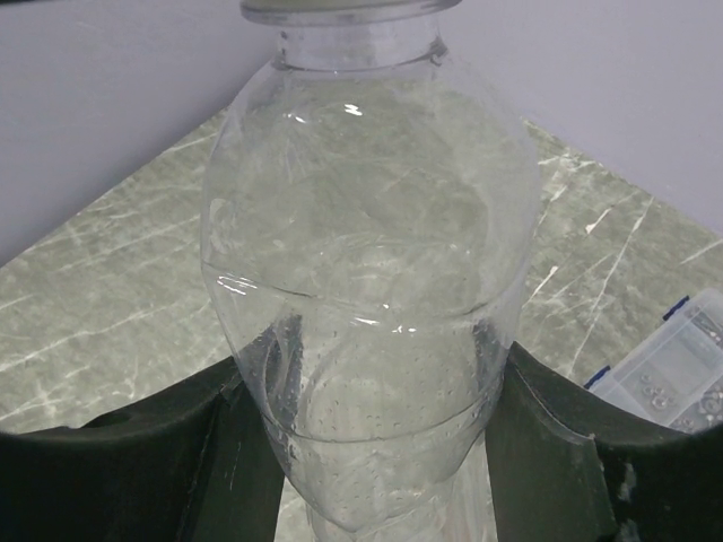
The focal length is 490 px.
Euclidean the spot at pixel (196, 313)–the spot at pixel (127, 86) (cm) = 30.7
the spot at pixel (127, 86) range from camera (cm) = 64.4
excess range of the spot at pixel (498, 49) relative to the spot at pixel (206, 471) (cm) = 54.0
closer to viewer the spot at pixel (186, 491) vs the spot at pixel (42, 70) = spot at pixel (186, 491)
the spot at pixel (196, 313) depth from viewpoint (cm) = 58.2
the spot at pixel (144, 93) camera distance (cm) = 66.5
